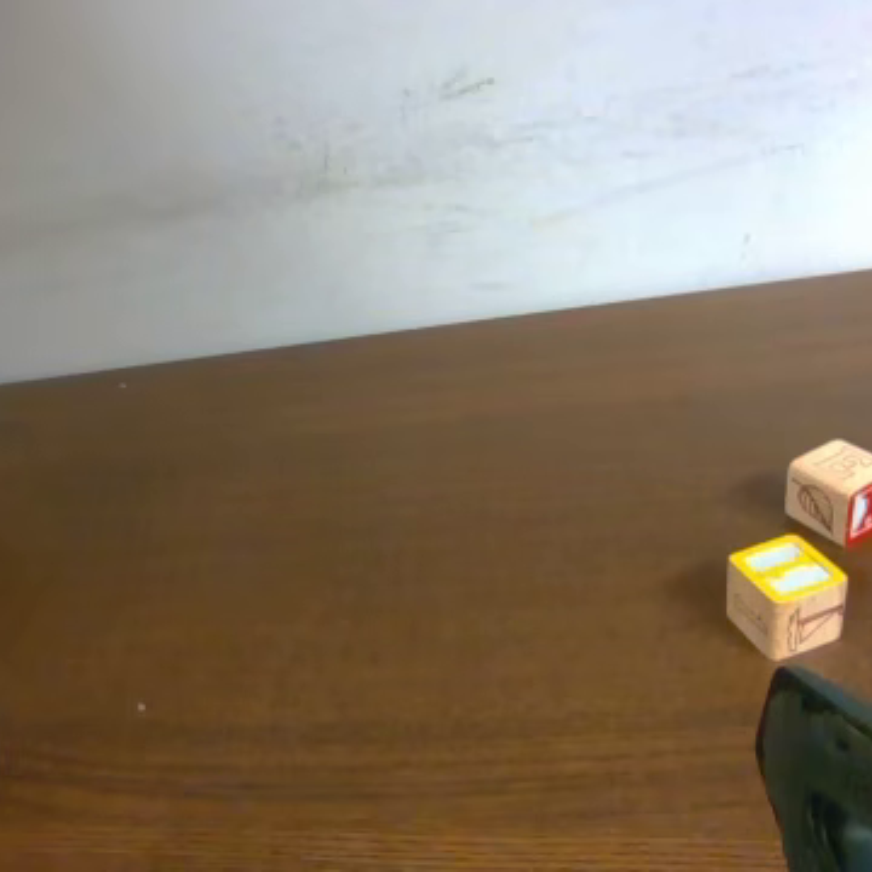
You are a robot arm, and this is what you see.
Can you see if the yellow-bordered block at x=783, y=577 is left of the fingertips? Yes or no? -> No
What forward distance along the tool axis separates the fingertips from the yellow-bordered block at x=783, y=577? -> The yellow-bordered block at x=783, y=577: 6.5 in.
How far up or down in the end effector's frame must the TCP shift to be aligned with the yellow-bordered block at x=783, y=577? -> The gripper should go 3.9 in down.
